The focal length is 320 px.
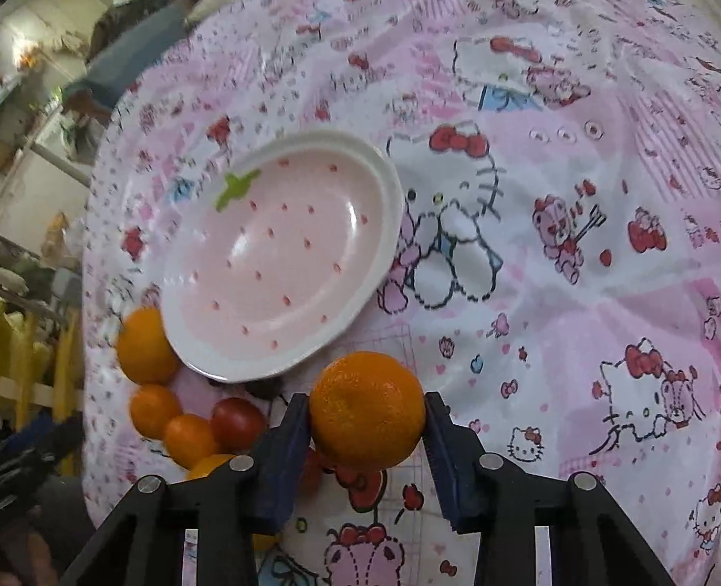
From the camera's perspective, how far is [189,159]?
311 millimetres

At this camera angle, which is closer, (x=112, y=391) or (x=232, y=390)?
(x=232, y=390)

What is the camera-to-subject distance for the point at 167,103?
0.375m

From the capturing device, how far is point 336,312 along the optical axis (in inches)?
7.06

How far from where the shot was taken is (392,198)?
0.618 ft

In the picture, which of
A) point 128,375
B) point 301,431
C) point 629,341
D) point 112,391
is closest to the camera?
point 301,431

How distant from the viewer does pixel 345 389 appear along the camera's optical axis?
9.9 cm

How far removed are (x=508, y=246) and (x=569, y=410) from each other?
93 millimetres

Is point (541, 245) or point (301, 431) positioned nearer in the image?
point (301, 431)

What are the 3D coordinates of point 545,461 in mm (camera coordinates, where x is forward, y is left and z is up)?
(112, -82, -73)

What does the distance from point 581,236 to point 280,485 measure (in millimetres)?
192

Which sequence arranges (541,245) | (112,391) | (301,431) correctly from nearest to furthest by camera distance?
1. (301,431)
2. (541,245)
3. (112,391)

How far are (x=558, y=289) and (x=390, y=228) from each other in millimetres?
101

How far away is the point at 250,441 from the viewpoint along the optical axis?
0.550ft

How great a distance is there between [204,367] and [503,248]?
0.621 ft

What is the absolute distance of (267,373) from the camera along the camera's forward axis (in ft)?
0.530

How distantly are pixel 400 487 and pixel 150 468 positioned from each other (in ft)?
0.660

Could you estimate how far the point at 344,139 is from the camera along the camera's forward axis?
0.223 meters

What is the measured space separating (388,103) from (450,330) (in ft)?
0.659

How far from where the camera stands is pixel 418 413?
9.6 cm

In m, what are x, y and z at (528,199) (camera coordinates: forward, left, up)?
(0.166, -0.098, 0.057)

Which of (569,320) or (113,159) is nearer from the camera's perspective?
(569,320)

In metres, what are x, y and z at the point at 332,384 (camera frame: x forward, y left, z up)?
(0.102, 0.009, -0.029)
